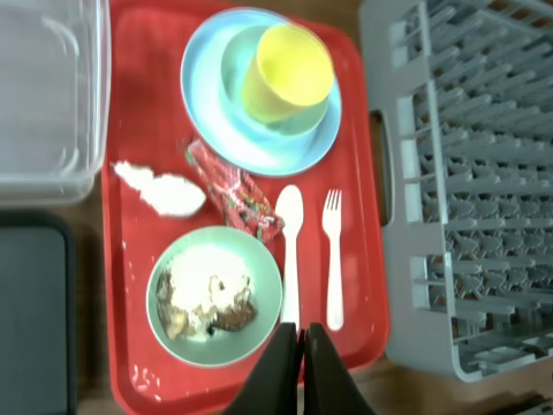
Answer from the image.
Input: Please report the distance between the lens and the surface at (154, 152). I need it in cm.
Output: About 36.9 cm from the camera.
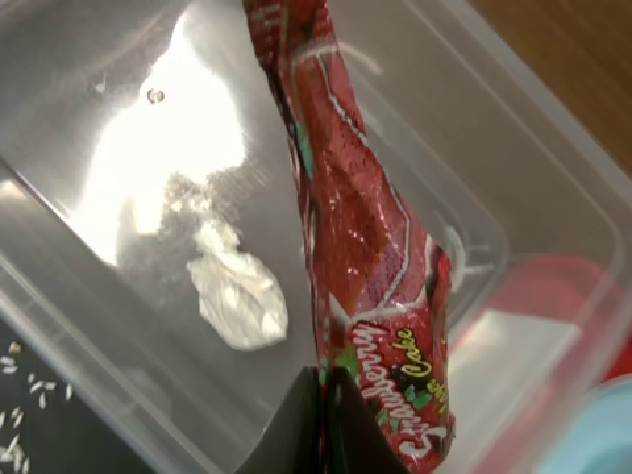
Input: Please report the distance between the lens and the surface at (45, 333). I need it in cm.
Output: About 21.2 cm from the camera.
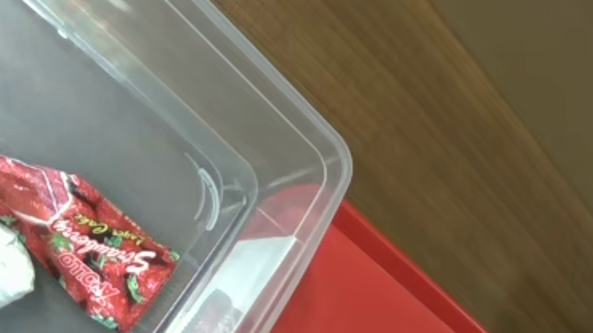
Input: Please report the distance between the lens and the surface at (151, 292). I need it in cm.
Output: About 28.4 cm from the camera.
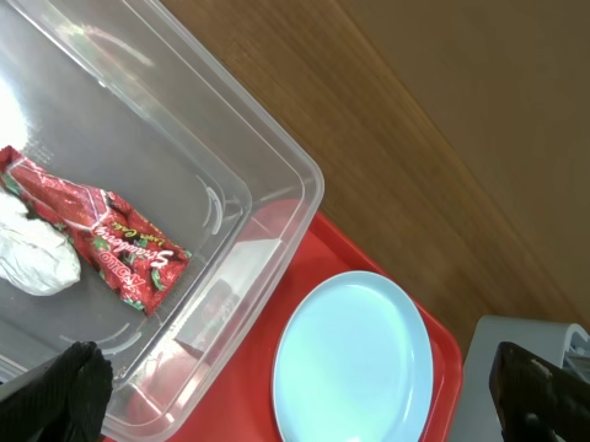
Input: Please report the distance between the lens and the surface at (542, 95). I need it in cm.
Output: About 42.1 cm from the camera.
